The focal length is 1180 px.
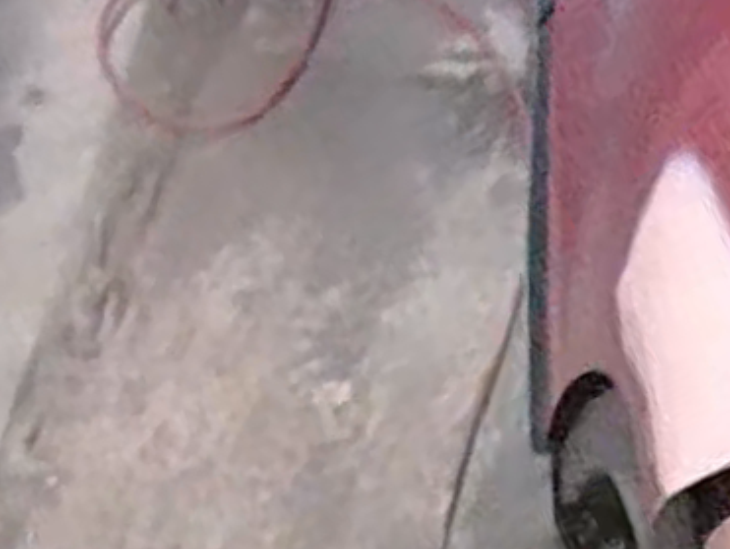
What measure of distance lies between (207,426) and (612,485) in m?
0.86

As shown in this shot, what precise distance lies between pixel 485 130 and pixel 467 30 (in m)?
0.23

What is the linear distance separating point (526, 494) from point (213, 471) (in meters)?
0.44

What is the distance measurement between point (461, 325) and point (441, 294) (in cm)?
6.4

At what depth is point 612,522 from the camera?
3.236 ft

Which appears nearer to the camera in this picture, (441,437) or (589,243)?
(589,243)

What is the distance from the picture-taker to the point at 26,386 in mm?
1686

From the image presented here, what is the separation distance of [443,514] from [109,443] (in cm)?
48.0

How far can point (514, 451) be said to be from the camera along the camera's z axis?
165.9 cm

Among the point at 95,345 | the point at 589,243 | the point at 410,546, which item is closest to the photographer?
the point at 589,243

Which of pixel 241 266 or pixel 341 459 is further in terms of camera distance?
pixel 241 266

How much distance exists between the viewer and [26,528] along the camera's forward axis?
1586 millimetres

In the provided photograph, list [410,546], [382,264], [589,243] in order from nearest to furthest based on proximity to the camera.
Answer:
[589,243]
[410,546]
[382,264]

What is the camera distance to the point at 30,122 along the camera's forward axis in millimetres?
1979

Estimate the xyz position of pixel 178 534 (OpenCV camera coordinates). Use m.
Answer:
(-0.256, 0.356, 1.615)

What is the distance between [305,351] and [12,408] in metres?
0.44

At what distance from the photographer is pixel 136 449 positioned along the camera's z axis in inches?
65.64

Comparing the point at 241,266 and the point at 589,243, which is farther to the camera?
the point at 241,266

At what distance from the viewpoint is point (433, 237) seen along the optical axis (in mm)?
1979

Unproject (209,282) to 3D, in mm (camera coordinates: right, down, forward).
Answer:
(-243, 12, 1848)

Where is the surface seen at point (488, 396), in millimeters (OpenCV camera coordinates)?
(188, 185, 1805)

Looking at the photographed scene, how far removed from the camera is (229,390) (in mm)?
1750

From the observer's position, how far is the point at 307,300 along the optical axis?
187.3 cm
